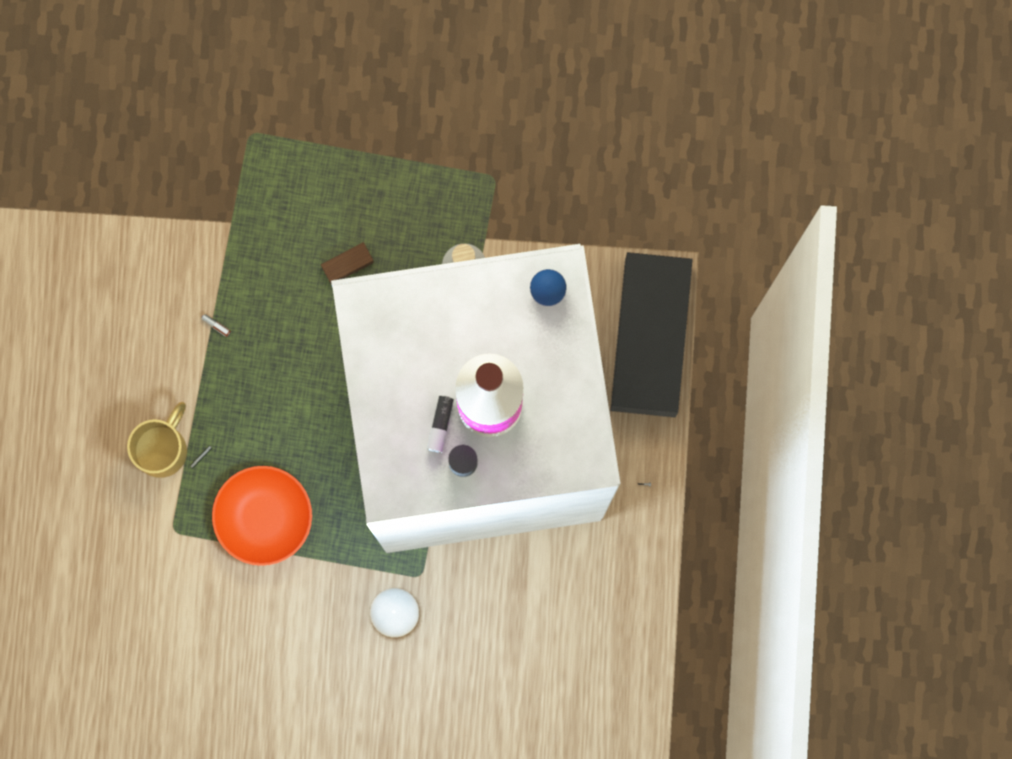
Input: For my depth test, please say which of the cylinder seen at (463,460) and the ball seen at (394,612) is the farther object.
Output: The ball
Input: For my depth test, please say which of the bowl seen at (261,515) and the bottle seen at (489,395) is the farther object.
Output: The bowl
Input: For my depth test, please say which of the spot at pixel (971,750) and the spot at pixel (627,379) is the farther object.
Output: The spot at pixel (971,750)
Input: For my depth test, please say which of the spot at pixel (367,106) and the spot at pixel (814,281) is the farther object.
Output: The spot at pixel (367,106)
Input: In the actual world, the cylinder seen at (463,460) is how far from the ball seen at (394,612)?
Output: 0.64 m
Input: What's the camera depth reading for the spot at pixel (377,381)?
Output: 3.61 m
